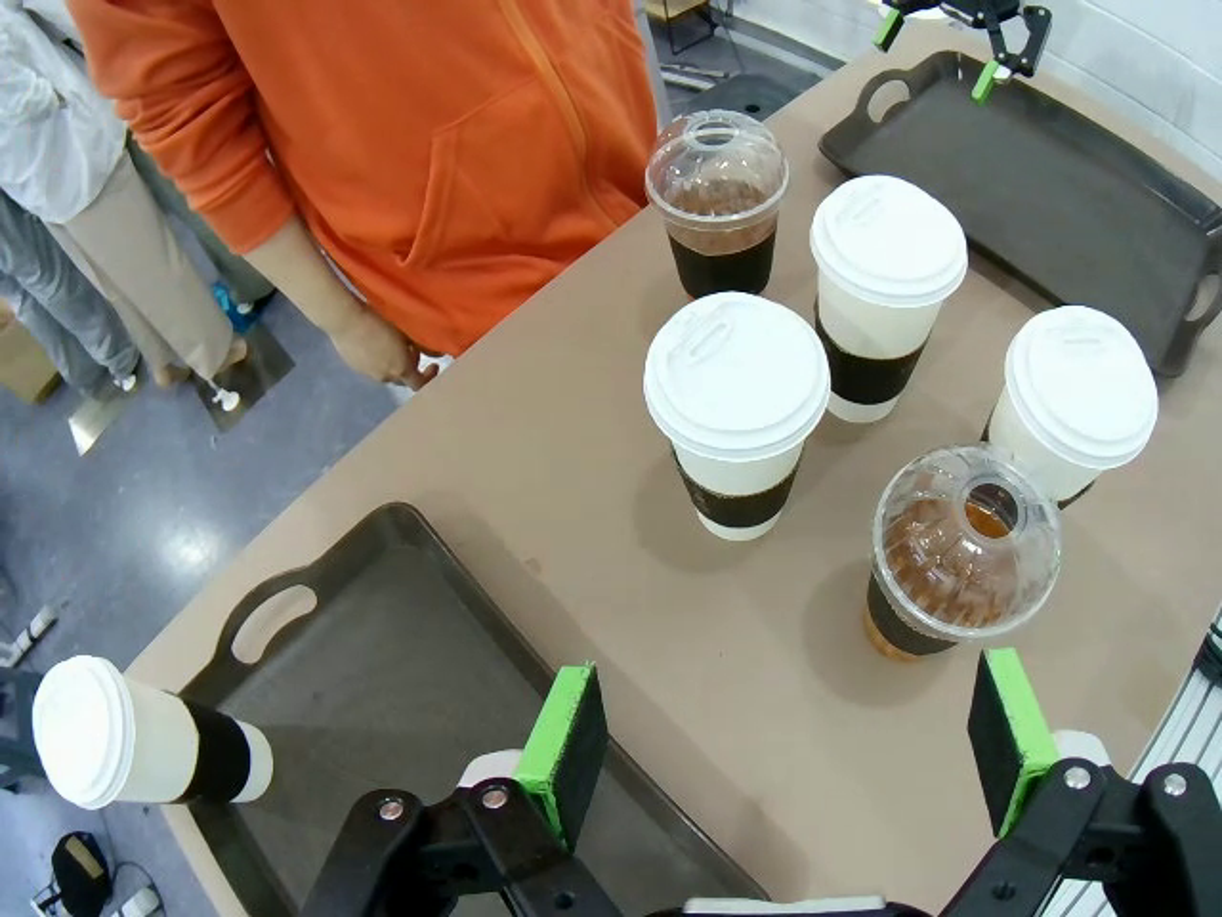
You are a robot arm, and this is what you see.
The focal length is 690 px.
To pick up the white lid near (736, 363), how wide is it across? Reply in plain English.
Answer:
Approximately 8.9 cm.
What distance separates the white cup near (1075, 411) from the camera? Reply in plain English.
Answer:
Somewhere near 27.9 cm.
